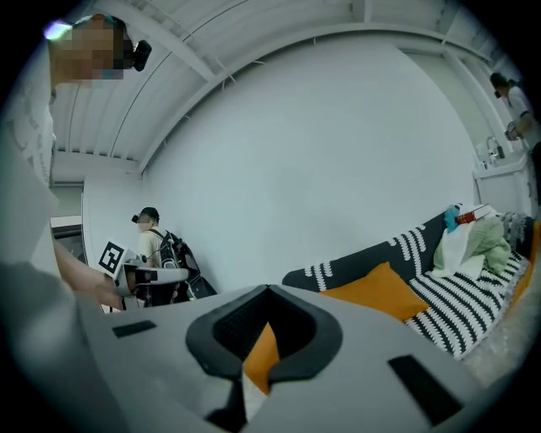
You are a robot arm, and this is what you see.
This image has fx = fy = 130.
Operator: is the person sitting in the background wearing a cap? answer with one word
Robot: yes
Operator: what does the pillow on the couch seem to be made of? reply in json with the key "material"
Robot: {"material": "fabric"}
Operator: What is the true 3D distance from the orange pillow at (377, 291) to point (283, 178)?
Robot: 849 millimeters
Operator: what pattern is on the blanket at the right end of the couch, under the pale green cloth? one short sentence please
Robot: it has black and white stripes.
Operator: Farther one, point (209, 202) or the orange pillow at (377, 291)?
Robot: point (209, 202)
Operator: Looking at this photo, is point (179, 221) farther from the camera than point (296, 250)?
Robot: yes
